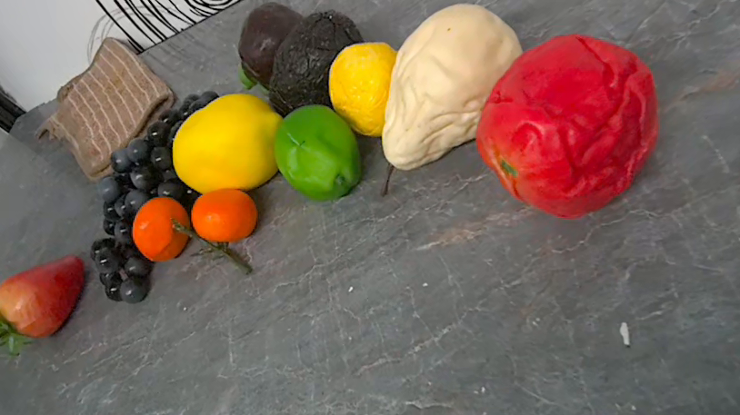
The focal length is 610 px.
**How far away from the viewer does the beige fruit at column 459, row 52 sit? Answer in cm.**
Estimated at 31.2 centimetres.

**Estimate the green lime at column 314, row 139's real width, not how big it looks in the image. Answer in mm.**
50 millimetres or so.

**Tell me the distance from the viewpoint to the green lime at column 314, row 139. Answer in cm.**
That's 36.5 centimetres.

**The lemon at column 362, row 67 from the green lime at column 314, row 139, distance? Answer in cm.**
Just about 5.0 centimetres.

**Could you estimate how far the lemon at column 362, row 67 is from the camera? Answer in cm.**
36.8 centimetres.

